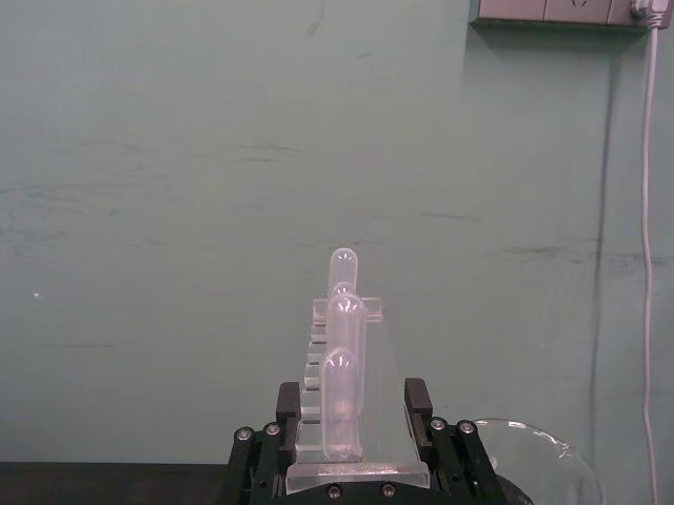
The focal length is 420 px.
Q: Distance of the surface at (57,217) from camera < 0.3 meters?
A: Nope
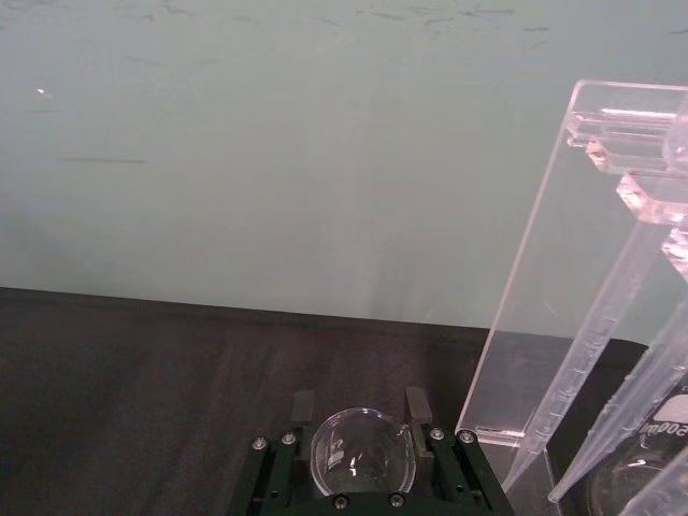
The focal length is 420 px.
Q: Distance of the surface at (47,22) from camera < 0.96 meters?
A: Yep
